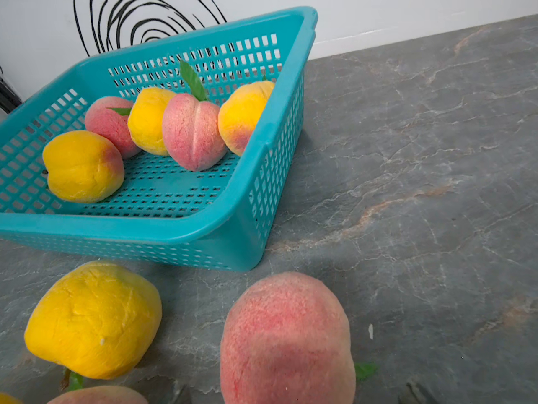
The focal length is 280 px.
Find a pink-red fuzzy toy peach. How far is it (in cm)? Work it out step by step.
Pixel: (285, 355)
Opposite edges: (220, 371), (350, 353)
Size in pixels = √((350 − 220)² + (371 − 353)²) = 131 px
Physical size ≈ 6.5 cm
Depth = focal length × physical size ÷ size in pixels = 280 × 6.5 ÷ 131 = 13.9 cm
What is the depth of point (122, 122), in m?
0.35
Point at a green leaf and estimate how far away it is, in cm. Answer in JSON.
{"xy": [193, 89], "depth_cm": 30.0}
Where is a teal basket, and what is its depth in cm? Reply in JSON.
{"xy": [221, 208], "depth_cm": 13.7}
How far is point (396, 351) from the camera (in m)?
0.17
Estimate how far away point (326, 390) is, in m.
0.13
